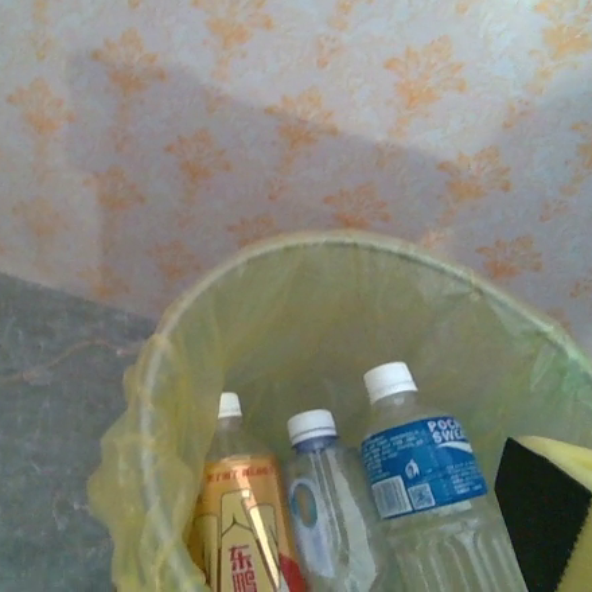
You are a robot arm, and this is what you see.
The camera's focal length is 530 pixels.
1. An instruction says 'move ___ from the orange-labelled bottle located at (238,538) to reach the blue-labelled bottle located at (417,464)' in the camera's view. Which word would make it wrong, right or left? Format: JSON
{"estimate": "left"}
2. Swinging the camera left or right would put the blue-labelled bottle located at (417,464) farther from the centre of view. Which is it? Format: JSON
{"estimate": "left"}
